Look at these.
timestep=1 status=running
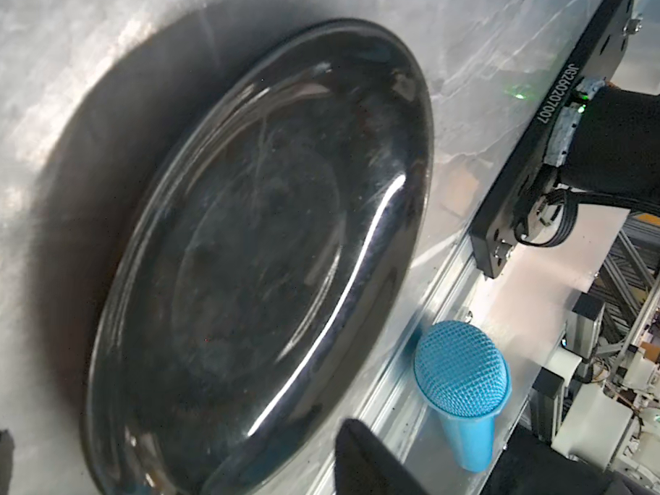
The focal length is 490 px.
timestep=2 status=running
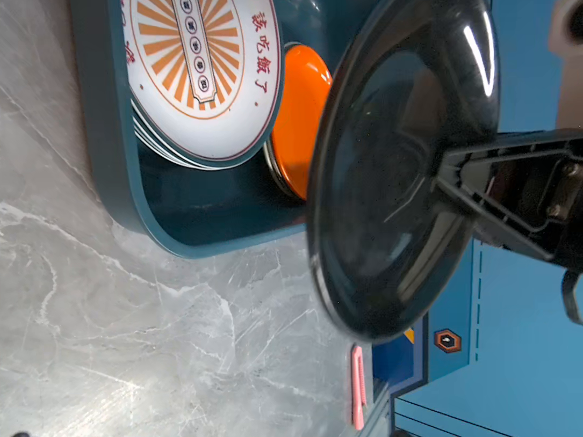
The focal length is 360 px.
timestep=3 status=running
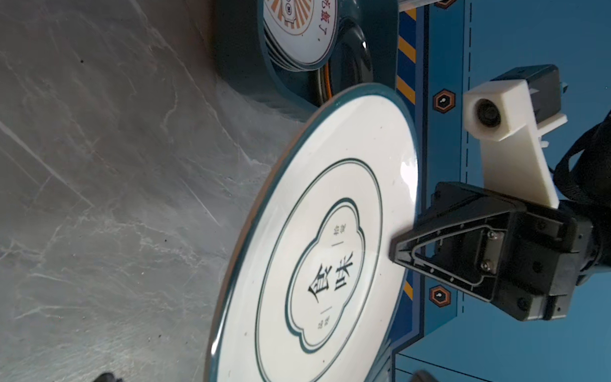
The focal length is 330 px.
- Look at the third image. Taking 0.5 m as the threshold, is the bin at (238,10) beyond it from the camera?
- No.
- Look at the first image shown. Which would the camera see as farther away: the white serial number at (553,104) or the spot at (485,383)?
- Between the white serial number at (553,104) and the spot at (485,383), the greater distance from the camera belongs to the white serial number at (553,104).
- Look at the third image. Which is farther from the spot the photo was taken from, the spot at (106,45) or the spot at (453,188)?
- Given the spot at (106,45) and the spot at (453,188), the farther one from the lens is the spot at (453,188).
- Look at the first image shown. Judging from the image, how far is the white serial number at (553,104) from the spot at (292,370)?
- The white serial number at (553,104) and the spot at (292,370) are 0.251 m apart.
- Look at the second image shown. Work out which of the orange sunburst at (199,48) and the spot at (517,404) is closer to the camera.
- For the orange sunburst at (199,48) versus the spot at (517,404), closer to the camera is the orange sunburst at (199,48).
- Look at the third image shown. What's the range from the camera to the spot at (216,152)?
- The distance between the lens and the spot at (216,152) is 0.321 m.
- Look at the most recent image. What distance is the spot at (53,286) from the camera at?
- The depth of the spot at (53,286) is 0.197 m.
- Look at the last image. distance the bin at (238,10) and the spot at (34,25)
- Between the bin at (238,10) and the spot at (34,25), the distance is 0.146 m.
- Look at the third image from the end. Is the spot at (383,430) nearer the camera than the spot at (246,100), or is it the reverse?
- The spot at (383,430) and the spot at (246,100) differ in depth, and the closer of them is the spot at (246,100).
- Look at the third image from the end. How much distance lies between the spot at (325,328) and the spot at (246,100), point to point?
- The spot at (325,328) and the spot at (246,100) sit about 0.117 m from each other.
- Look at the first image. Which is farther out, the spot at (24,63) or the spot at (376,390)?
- Of the spot at (24,63) and the spot at (376,390), the camera is farther from the spot at (376,390).
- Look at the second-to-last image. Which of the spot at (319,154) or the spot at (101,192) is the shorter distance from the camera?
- Of the spot at (319,154) and the spot at (101,192), the lower depth value goes to the spot at (319,154).
